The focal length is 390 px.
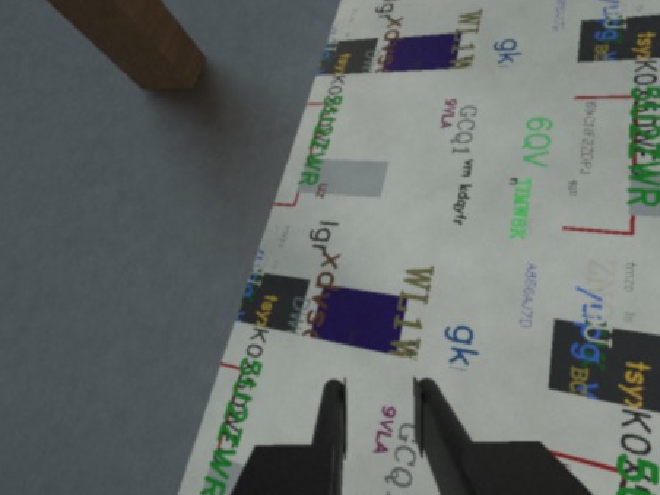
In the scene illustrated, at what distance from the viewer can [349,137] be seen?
26.4 cm

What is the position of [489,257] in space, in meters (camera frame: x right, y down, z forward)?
(0.084, 0.005, 0.200)

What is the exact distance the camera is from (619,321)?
168 millimetres

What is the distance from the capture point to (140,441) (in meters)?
0.976

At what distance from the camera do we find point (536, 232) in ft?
0.643

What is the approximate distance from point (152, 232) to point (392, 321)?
1178 mm

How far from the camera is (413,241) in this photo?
21.9 cm

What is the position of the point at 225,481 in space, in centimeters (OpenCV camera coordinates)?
(-5.4, 12.2, 20.7)

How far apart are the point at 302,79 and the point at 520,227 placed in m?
1.189

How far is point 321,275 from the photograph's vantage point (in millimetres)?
232

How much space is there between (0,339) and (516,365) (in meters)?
1.592

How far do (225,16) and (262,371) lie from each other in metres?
1.649

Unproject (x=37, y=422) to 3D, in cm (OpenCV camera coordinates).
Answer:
(-79.1, 47.8, 111.5)

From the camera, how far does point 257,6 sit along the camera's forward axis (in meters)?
1.488

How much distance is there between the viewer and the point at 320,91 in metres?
0.290

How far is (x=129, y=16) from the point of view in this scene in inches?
47.10
